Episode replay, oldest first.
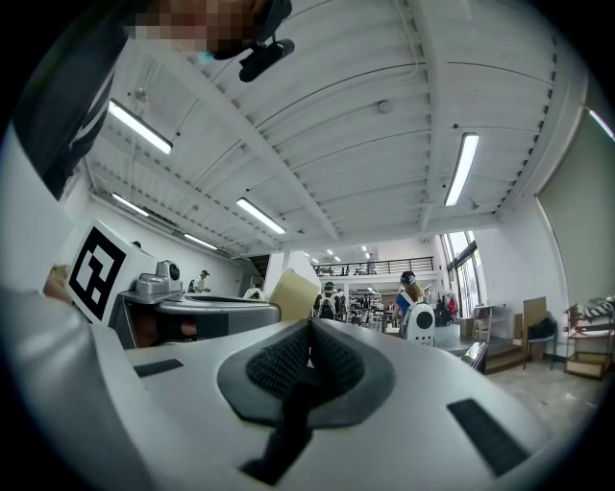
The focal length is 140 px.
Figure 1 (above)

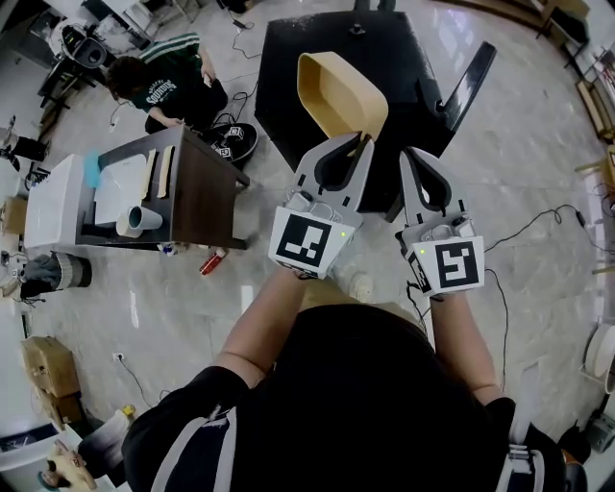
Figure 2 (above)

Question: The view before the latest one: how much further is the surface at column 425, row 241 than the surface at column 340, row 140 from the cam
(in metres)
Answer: 3.65 m

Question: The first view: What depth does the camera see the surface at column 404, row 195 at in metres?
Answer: 2.26 m

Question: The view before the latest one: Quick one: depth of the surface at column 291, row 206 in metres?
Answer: 2.92 m

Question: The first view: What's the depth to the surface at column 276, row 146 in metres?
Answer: 1.71 m

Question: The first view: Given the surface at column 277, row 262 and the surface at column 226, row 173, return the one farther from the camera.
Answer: the surface at column 277, row 262

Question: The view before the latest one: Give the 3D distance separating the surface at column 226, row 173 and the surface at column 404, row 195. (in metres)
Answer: 3.17 m

